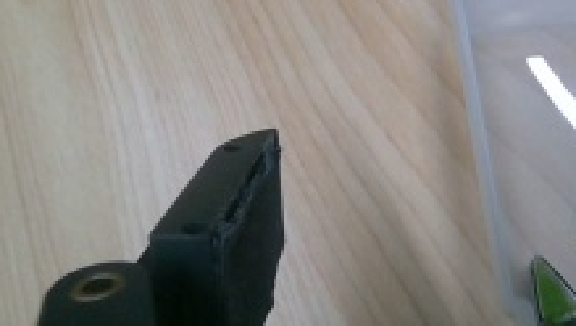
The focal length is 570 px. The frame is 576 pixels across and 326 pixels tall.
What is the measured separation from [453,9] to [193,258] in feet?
0.372

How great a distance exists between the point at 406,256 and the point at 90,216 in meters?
0.080

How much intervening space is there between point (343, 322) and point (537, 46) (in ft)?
0.285

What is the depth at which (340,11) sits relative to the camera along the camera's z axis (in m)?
0.160

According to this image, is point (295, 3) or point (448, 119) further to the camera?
point (295, 3)

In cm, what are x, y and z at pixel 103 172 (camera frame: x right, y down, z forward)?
(-4.7, 0.2, 15.9)

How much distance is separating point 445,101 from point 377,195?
3.1cm

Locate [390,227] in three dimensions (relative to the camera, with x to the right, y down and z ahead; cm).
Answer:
(2.5, 1.5, 13.6)

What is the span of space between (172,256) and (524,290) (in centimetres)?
8.7

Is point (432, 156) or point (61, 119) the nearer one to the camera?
point (432, 156)

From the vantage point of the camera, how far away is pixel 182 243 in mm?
70

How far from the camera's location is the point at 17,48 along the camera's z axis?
0.180 metres

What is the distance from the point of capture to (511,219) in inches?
5.11

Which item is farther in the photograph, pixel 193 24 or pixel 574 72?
pixel 193 24

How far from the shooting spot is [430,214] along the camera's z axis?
0.135 m

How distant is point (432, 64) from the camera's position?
0.486 feet

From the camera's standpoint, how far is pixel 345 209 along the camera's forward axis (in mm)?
140

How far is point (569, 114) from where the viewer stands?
135mm

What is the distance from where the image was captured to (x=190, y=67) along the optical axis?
0.165 meters

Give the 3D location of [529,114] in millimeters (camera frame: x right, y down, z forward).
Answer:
(61, -12, 137)

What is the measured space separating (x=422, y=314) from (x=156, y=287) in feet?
0.245
